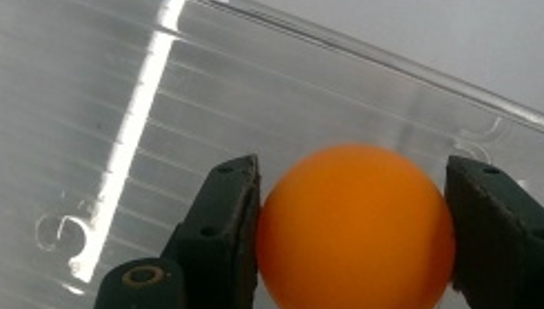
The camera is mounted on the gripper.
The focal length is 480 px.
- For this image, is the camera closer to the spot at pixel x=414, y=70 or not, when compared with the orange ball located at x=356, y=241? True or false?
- False
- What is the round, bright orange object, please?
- A ball
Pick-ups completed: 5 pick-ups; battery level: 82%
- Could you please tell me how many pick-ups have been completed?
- 5 pick-ups have been completed.
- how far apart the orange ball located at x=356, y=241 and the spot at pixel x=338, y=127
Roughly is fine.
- Roughly 90 mm
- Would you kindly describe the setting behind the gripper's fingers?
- A transparent, ridged container or tray
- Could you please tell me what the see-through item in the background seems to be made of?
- Clear plastic
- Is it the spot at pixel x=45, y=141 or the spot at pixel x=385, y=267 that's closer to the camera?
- The spot at pixel x=385, y=267
